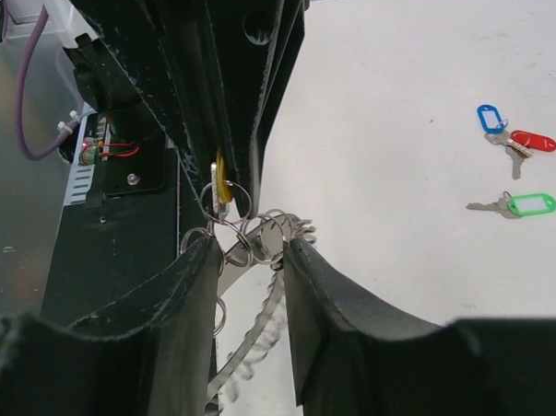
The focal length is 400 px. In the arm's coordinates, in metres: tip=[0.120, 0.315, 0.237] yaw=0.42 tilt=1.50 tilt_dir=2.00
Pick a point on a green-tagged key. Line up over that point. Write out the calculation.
Green-tagged key: pixel (528, 204)
Spot straight below the gripper: (276, 375)
Offset right in the picture ≈ 0.260 m
Offset up in the picture ≈ 0.155 m
Picture right, in the arm's axes = (cos(yaw), sin(yaw)) = (cos(0.42), sin(0.42)) = (0.913, 0.408)
Picture up, in the arm's axes = (-sin(yaw), cos(yaw)) = (-0.408, 0.913)
Move = offset right × picture right + offset up × picture up = 0.260 × (0.913, 0.408) + 0.155 × (-0.408, 0.913) = (0.174, 0.248) m
Goal = tip + move = (0.120, 0.315) + (0.174, 0.248) = (0.294, 0.563) m
Distance to move = √(0.174² + 0.248²) = 0.303 m
Lined up already (within 0.02 m)? 0.303 ≥ 0.02, so no
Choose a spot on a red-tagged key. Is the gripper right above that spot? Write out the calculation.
Red-tagged key: pixel (531, 140)
Spot straight below the gripper: (276, 375)
Offset right in the picture ≈ 0.294 m
Offset up in the picture ≈ 0.238 m
Picture right, in the arm's axes = (cos(yaw), sin(yaw)) = (cos(0.42), sin(0.42)) = (0.913, 0.408)
Picture up, in the arm's axes = (-sin(yaw), cos(yaw)) = (-0.408, 0.913)
Move = offset right × picture right + offset up × picture up = 0.294 × (0.913, 0.408) + 0.238 × (-0.408, 0.913) = (0.171, 0.337) m
Goal = tip + move = (0.120, 0.315) + (0.171, 0.337) = (0.291, 0.652) m
Distance to move = √(0.171² + 0.337²) = 0.378 m
Lined up (within 0.02 m)? 0.378 ≥ 0.02, so no
